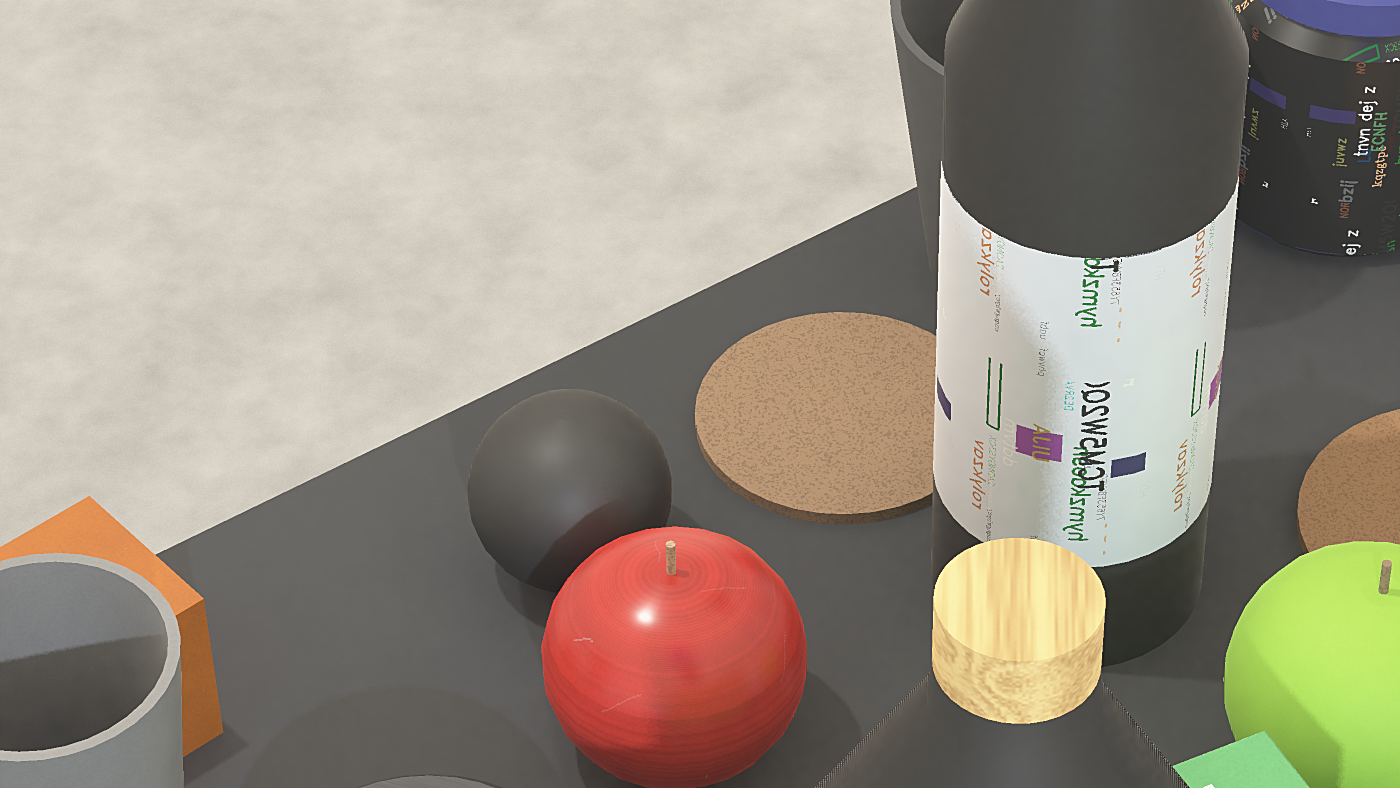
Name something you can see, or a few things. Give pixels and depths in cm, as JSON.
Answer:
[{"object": "ball", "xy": [565, 483], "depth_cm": 111.9}]

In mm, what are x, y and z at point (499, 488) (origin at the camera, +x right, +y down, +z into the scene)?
(-55, 26, 1126)

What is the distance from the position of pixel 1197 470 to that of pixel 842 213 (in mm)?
1514

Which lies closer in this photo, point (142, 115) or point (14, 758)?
point (14, 758)

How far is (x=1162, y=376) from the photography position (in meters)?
1.064

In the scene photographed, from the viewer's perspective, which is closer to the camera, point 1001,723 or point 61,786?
point 1001,723

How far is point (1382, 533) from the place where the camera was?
116.3 centimetres

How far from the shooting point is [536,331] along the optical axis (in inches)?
99.84

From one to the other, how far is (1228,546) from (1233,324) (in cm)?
9.4

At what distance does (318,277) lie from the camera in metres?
2.576

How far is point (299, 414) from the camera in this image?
2.486 m

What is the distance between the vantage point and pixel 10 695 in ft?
3.393

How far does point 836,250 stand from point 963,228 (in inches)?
8.45

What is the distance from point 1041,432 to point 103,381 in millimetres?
1506

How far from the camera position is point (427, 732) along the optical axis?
112.1 centimetres

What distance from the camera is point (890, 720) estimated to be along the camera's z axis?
755 millimetres

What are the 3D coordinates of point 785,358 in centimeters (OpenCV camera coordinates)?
(2.5, -1.0, 122.1)

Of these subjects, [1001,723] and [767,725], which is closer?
[1001,723]
